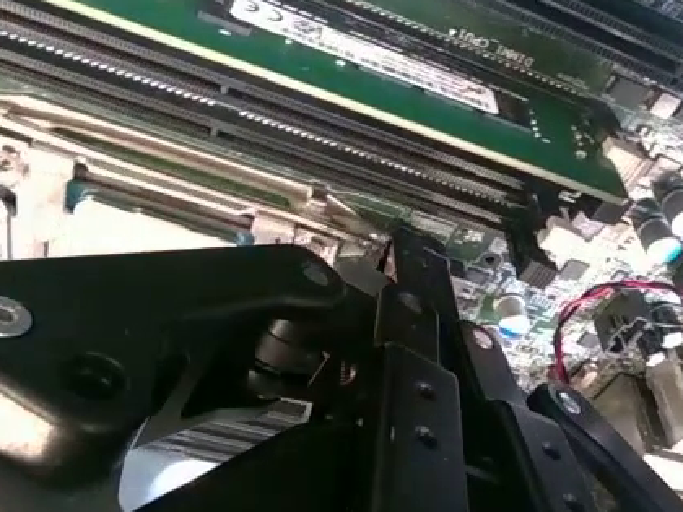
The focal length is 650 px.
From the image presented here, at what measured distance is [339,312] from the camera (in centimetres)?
10.6

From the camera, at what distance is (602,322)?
0.554 feet

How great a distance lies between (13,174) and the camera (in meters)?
0.14

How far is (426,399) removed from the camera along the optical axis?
8.8 centimetres

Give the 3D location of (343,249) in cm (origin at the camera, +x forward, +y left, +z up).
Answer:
(15.9, -0.1, 0.2)

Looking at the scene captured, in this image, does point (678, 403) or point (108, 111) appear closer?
point (108, 111)

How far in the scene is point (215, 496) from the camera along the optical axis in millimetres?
69

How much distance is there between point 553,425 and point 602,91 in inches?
2.87

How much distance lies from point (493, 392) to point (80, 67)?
100mm

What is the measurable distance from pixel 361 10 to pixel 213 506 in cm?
9.3

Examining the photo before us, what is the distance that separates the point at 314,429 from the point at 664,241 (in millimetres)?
102

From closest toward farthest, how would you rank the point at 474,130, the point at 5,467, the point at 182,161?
the point at 5,467 < the point at 474,130 < the point at 182,161

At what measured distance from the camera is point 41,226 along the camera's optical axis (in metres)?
0.15

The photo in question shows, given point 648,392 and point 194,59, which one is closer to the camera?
point 194,59

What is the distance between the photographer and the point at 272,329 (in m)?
0.10

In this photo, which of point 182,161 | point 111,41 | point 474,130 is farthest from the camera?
point 182,161

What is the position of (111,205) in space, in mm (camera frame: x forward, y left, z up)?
(148, 51, 11)

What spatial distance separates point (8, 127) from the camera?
0.14m

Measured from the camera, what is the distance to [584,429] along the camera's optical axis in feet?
0.34

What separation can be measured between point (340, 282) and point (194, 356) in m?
0.03

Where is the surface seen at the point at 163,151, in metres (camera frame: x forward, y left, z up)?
(0.146, 0.039, 0.023)
